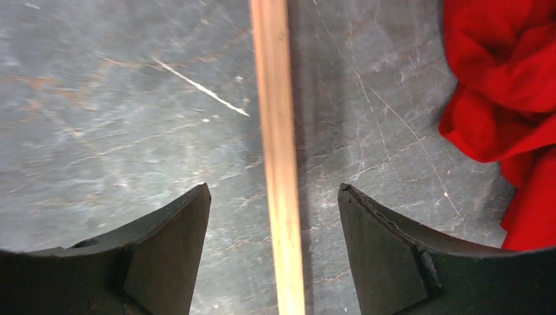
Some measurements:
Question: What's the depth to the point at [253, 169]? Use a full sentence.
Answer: The distance between the camera and the point at [253, 169] comes out to 19.7 cm.

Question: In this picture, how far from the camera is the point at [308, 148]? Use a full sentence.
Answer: The point at [308, 148] has a depth from the camera of 19.2 cm.

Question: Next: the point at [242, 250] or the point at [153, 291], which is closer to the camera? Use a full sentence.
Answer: Of the point at [153, 291] and the point at [242, 250], the one nearer the lens is the point at [153, 291].

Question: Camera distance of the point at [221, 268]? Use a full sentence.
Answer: The point at [221, 268] appears at a camera distance of 21.9 cm.

